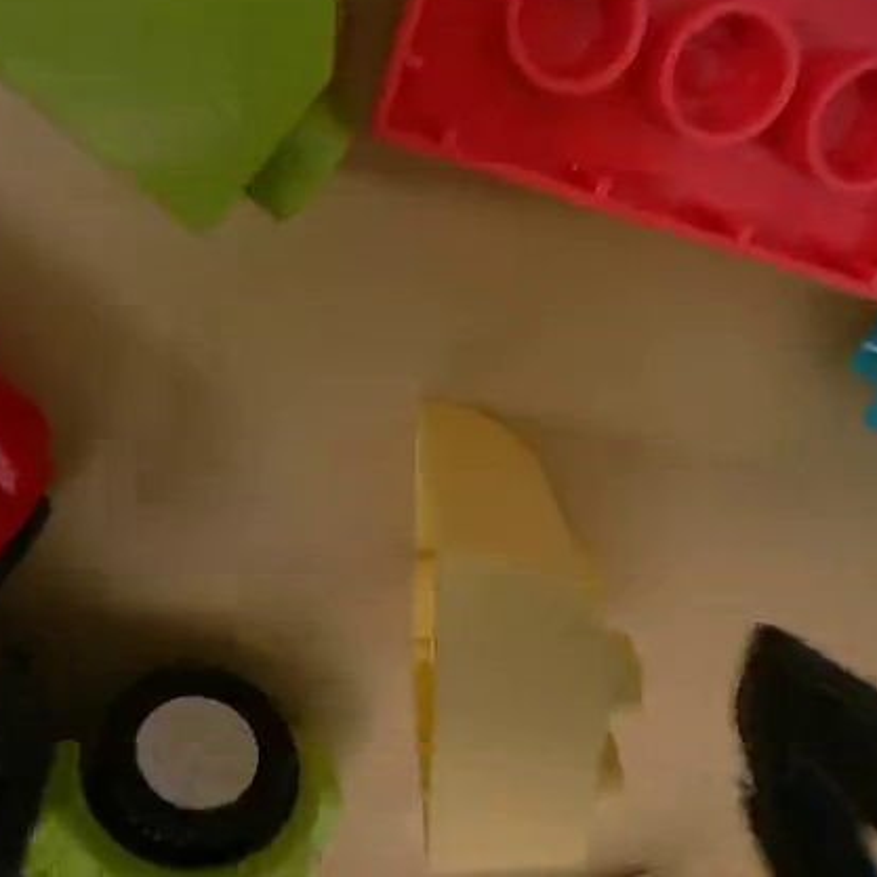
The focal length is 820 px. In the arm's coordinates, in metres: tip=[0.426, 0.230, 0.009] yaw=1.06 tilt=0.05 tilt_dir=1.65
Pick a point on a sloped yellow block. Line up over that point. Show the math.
Sloped yellow block: pixel (510, 711)
Where the gripper would land: (386, 542)
Gap right in the picture ≈ 0.013 m
Gap up in the picture ≈ -0.002 m
Picture right, in the arm's axes = (cos(yaw), sin(yaw)) = (cos(1.06), sin(1.06)) = (0.489, 0.872)
Picture up, in the arm's axes = (-sin(yaw), cos(yaw)) = (-0.872, 0.489)
Move = gap right × picture right + gap up × picture up = 0.013 × (0.489, 0.872) + (-0.002) × (-0.872, 0.489) = (0.008, 0.010) m
New position = tip + move = (0.426, 0.230) + (0.008, 0.010) = (0.434, 0.240) m
Distance to move = √(0.008² + 0.010²) = 0.013 m
Lined up to begin with (within 0.02 m)? 0.013 < 0.02, so yes
